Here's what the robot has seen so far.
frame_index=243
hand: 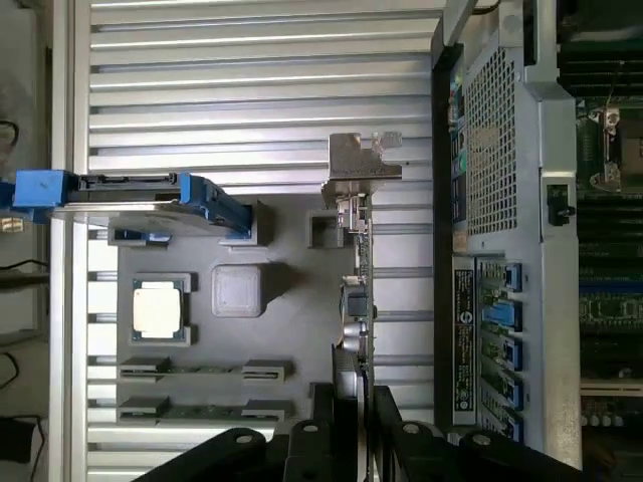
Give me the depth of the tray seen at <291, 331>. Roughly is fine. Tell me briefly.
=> Roughly 0.35 m from the viewpoint.
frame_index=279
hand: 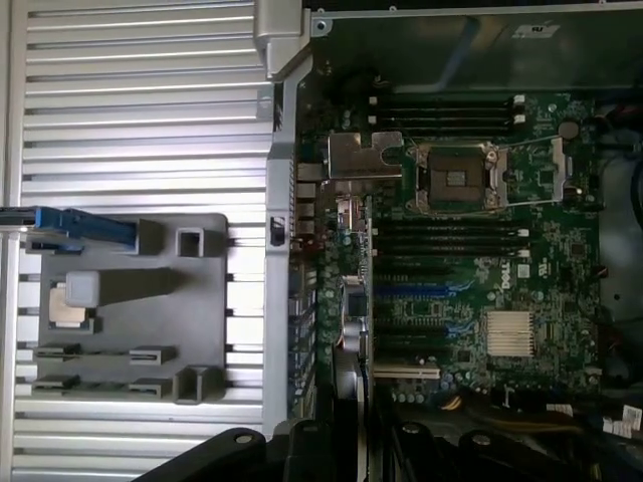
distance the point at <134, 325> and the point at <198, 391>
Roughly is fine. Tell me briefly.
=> Somewhere around 0.11 m.
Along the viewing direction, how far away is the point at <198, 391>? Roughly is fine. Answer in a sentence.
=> It's 0.40 m away.
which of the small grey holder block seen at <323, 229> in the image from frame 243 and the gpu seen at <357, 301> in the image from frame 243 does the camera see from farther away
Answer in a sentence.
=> I'd go with the small grey holder block.
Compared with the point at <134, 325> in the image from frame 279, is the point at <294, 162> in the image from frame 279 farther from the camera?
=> No.
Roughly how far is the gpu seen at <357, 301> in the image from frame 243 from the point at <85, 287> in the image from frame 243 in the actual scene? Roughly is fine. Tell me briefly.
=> approx 0.33 m
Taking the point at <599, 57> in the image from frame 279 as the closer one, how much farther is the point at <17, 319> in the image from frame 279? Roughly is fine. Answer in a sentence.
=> The point at <17, 319> in the image from frame 279 is farther by 0.12 m.
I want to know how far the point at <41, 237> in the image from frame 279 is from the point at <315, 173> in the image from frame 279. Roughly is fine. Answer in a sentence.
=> That's roughly 0.26 m.
